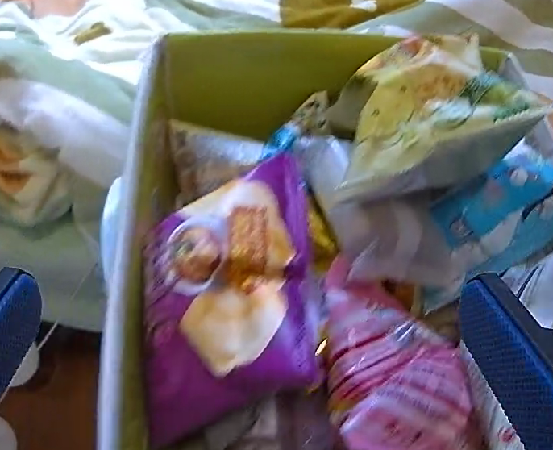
1. dist pixel (511, 157) to pixel (35, 56)? [centimetres]
49.7 centimetres.
2. Based on this photo, what's the distance between pixel (22, 184) and pixel (247, 158)? [centimetres]
37.7 centimetres.
3. Give the 3D distance separating pixel (176, 164) and pixel (166, 12). [centimetres]
51.4 centimetres.
4. Work out whether pixel (176, 164) or pixel (35, 56) is the more distant one.
Pixel (35, 56).
5. what depth is pixel (247, 158) at
[centimetres]
29.2 centimetres.
6. Please report the distance between the lens and pixel (22, 184). [centimetres]
53.8 centimetres.
7. Camera-wise, pixel (511, 157) or pixel (259, 342), which is closer?
Pixel (259, 342).
8. please estimate depth for pixel (166, 12)
[centimetres]
72.7 centimetres.
